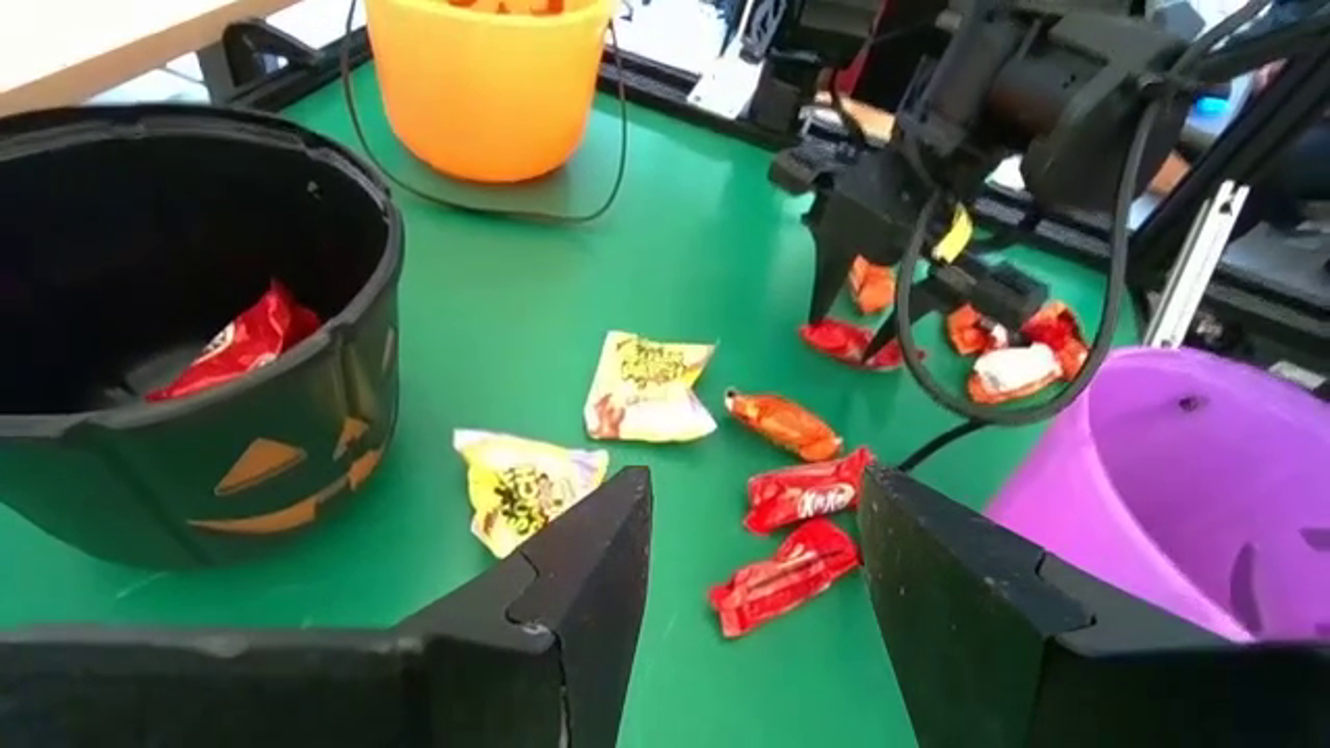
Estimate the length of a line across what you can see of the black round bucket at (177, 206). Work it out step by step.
Real size ~ 19.4 cm
Edges: (201, 109), (201, 564)
Apparent size = 564 - 109 = 455 px
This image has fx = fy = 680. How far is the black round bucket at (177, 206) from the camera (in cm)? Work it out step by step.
Distance = focal length * real size / apparent size = 680 * 19.4 / 455 = 29.0 cm
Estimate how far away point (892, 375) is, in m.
0.464
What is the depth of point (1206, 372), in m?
0.323
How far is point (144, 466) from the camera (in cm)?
20.2
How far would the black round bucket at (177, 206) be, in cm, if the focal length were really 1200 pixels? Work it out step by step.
Distance = focal length * real size / apparent size = 1200 * 19.4 / 455 = 51.2 cm
